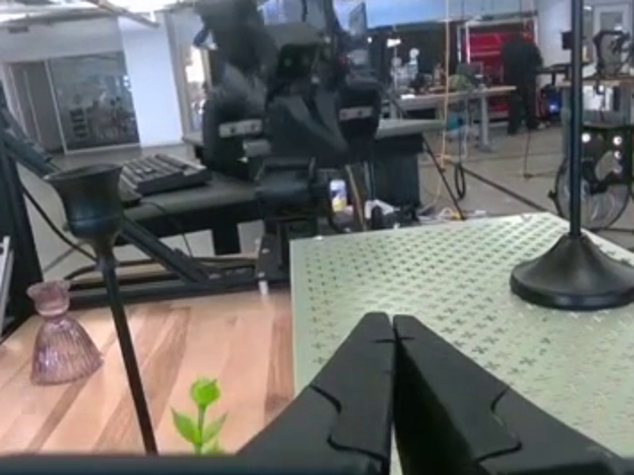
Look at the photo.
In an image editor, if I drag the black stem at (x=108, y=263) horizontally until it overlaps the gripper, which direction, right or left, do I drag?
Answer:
right
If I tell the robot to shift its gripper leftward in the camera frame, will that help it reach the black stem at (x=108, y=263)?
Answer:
yes
